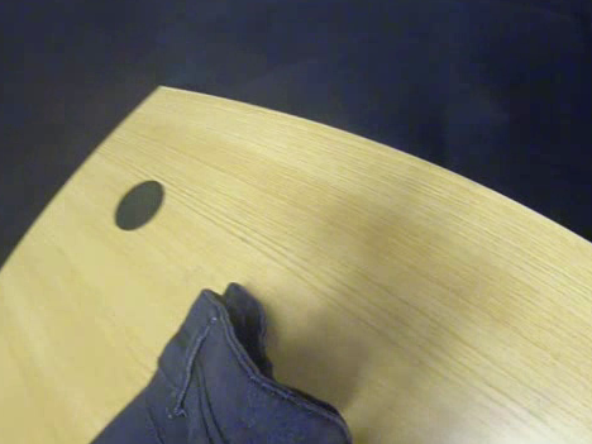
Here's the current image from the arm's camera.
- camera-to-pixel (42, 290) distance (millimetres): 312
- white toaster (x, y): White toaster not found.
